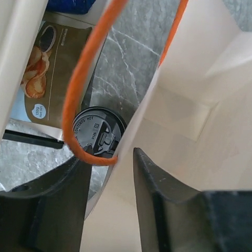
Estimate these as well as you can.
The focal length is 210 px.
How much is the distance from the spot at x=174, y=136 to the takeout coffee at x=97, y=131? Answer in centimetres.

16.9cm.

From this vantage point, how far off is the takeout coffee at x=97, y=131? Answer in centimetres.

30.0cm.

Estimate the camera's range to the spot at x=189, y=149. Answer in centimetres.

39.4cm.

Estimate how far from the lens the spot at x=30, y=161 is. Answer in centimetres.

43.8cm.

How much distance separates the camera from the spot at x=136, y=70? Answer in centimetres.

40.4cm.

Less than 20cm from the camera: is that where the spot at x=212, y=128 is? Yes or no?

No.

